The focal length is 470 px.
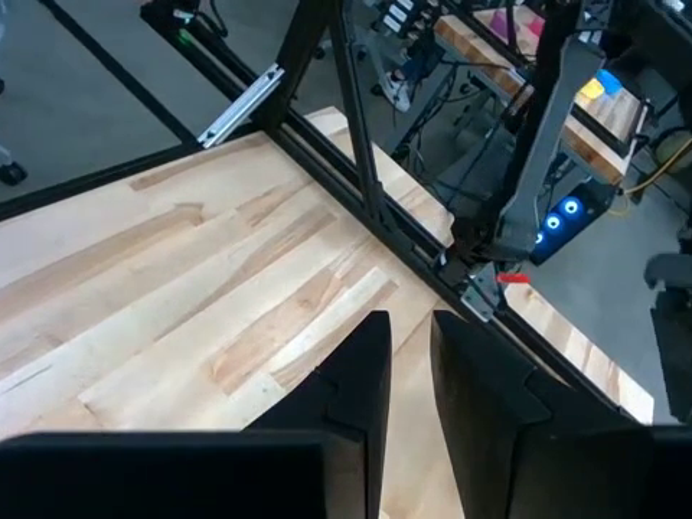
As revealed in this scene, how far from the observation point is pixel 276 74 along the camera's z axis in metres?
0.660

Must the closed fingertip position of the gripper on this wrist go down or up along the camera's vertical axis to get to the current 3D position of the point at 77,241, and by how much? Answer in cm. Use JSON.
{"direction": "up", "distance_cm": 3.6}

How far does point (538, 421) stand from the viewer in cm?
5.7

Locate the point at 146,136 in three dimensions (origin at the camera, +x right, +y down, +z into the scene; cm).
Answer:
(-73.6, -45.7, 178.0)

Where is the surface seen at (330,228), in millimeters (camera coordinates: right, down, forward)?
(-20, -44, 670)

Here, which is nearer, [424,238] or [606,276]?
[424,238]

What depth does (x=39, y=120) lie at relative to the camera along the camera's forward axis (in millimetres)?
1620

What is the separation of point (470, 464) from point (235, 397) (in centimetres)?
42.4

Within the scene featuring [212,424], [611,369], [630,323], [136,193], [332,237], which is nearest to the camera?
[212,424]

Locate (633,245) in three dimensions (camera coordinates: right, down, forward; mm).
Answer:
(1990, -95, 3106)

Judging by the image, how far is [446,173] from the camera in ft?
7.247

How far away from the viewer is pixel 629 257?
9.749 ft

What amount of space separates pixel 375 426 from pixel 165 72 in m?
2.276

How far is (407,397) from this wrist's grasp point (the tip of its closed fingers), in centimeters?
47.2

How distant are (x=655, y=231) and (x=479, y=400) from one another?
13.367ft

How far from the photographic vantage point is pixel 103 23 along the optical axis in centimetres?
206.7

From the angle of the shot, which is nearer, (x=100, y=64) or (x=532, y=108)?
(x=532, y=108)

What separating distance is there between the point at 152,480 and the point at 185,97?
2.184 meters

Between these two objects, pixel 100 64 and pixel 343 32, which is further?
pixel 100 64

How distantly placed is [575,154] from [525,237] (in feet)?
3.386

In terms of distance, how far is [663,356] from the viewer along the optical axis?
1.139ft

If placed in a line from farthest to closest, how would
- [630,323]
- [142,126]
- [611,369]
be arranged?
[630,323] > [142,126] > [611,369]

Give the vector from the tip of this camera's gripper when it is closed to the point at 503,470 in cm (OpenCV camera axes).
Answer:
(0.4, 1.1, -4.7)

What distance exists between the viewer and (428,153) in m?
2.411

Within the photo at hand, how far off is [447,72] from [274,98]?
1.096 metres

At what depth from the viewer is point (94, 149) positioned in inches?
64.82

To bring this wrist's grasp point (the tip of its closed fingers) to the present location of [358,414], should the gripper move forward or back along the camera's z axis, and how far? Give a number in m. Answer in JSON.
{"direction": "back", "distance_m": 0.045}
